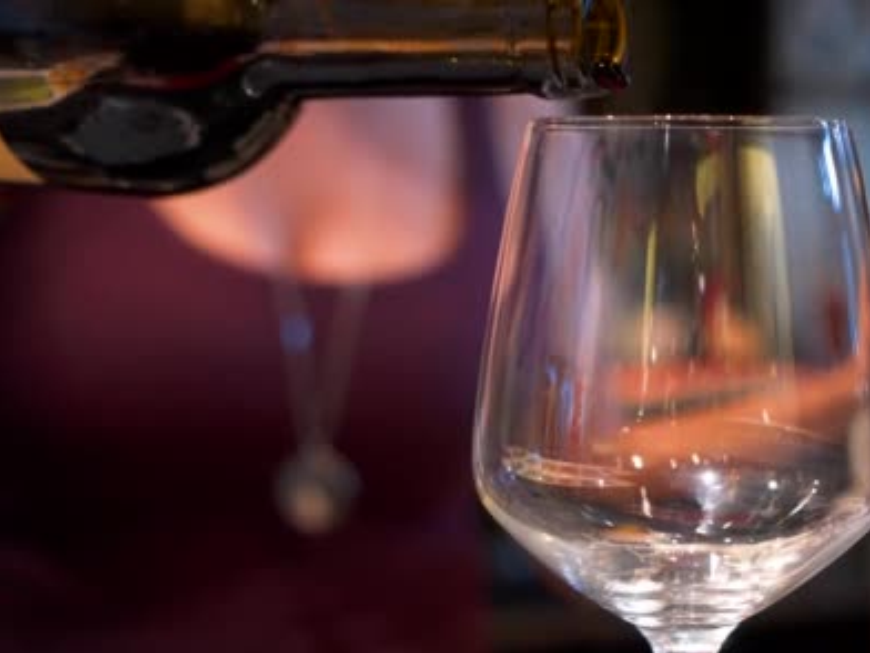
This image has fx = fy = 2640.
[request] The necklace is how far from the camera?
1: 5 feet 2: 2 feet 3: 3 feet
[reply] 1
